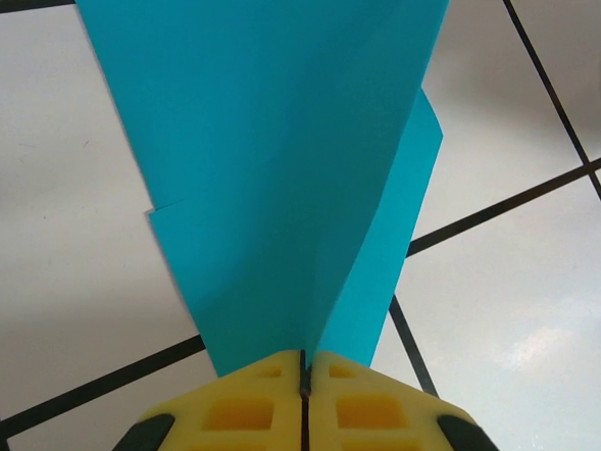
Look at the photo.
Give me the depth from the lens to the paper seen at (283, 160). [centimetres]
11.5 centimetres

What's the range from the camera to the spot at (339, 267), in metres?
0.111 metres

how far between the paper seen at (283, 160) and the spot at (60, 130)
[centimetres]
5.8 centimetres

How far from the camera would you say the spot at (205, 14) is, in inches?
4.7 inches

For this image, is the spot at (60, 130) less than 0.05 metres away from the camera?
No

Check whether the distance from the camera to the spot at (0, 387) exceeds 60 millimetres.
Yes

